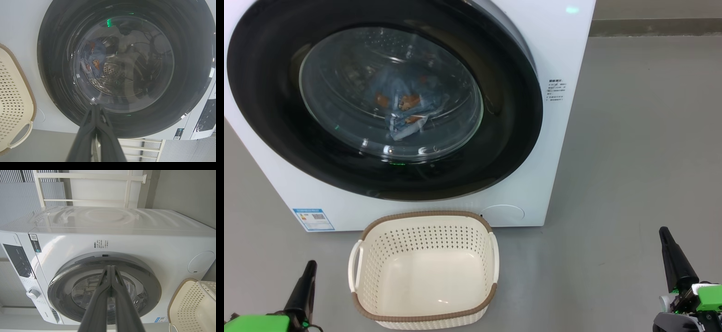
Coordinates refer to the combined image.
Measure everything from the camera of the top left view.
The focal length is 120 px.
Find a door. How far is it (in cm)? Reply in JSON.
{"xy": [53, 73], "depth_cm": 34.2}
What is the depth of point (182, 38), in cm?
26.2
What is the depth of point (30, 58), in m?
0.37
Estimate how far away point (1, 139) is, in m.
0.35
